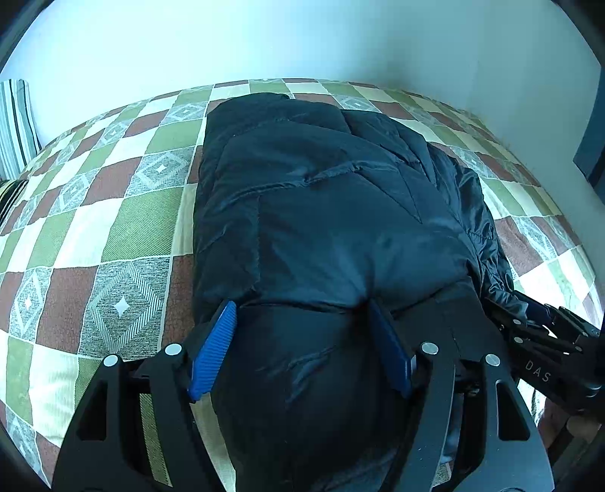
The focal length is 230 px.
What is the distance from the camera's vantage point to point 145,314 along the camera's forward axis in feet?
0.543

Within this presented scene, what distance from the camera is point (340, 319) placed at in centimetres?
11.6

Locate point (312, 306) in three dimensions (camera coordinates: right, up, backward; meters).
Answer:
(0.006, -0.029, -0.116)

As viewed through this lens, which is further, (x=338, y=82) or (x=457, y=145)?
(x=338, y=82)

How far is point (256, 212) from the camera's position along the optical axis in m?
0.138

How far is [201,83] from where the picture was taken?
0.527 metres

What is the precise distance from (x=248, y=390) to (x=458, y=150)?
21.40 inches

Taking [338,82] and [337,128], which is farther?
[338,82]

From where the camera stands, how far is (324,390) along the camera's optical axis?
0.311 feet

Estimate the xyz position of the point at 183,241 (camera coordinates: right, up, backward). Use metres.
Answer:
(-0.116, 0.008, -0.215)

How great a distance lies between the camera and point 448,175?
0.202 metres

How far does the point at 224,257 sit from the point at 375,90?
2.356 ft

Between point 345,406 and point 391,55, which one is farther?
point 391,55

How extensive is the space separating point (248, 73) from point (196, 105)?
0.243 m

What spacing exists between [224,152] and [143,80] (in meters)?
0.661

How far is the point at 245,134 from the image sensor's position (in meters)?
0.183

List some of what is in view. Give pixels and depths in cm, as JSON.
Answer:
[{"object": "checkered bed", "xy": [125, 226], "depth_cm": 21.8}, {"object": "dark puffer jacket", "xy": [321, 211], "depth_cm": 13.7}]

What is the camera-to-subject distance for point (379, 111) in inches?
18.00
